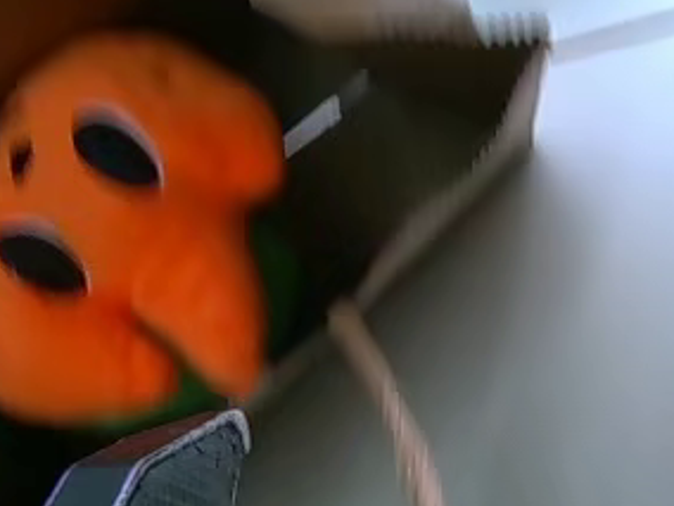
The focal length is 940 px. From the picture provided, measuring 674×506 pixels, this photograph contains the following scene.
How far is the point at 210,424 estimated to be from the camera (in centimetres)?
9.9

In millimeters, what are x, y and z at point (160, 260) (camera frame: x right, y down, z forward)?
(-38, 2, 210)

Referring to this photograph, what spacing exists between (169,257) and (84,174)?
2.5 centimetres

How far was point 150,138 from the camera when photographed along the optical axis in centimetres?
21.2

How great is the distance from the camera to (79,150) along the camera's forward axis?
8.33 inches

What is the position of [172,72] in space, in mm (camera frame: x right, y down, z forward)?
(-36, -40, 224)

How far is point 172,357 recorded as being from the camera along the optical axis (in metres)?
0.216

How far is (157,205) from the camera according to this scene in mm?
211

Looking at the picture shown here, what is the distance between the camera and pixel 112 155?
211 mm

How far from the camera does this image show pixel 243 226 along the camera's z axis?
22.3 cm

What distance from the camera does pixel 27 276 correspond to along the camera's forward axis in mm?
213

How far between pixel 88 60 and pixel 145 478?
0.524 ft

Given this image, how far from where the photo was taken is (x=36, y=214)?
0.212 m

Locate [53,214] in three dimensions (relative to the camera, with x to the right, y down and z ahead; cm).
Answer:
(-6.0, -0.7, 21.1)
